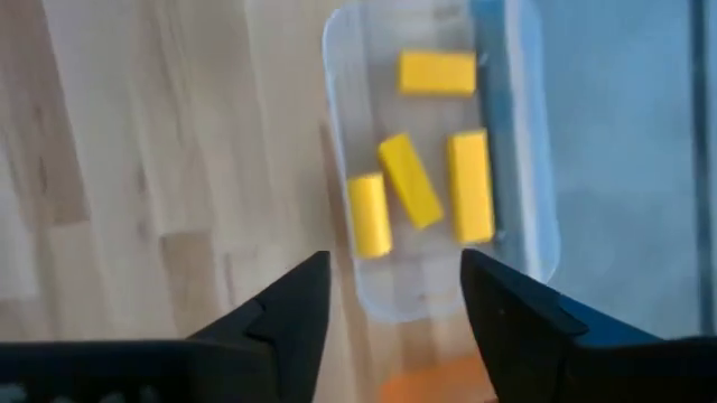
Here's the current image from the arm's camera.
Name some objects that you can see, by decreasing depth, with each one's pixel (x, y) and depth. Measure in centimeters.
- clear plastic container: [419, 279]; 31.9 cm
- yellow block: [468, 156]; 29.5 cm
- yellow block: [409, 178]; 28.8 cm
- yellow block: [420, 72]; 28.3 cm
- yellow block: [372, 232]; 27.4 cm

